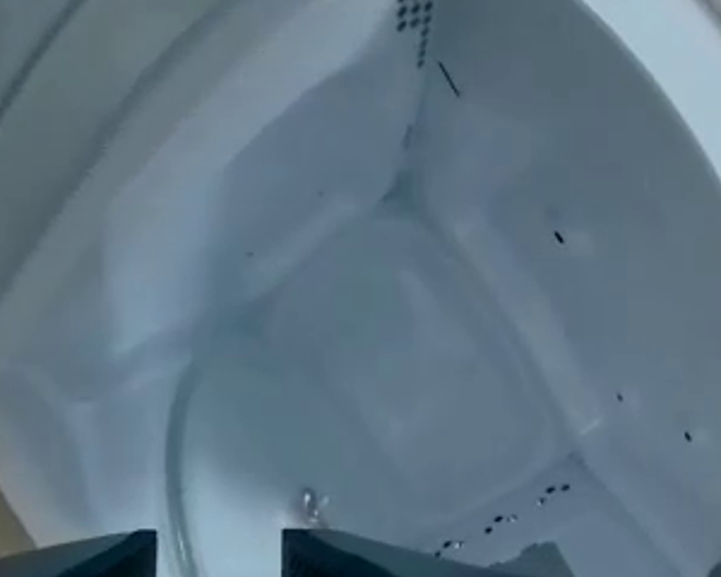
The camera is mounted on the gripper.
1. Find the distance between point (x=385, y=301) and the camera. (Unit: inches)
11.8 in
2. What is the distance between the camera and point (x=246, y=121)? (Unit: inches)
3.2 in
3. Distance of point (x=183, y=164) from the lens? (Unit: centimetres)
7.8 cm
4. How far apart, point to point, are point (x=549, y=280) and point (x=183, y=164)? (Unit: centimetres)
24.5 cm
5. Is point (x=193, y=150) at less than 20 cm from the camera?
yes
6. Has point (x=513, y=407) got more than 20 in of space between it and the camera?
no
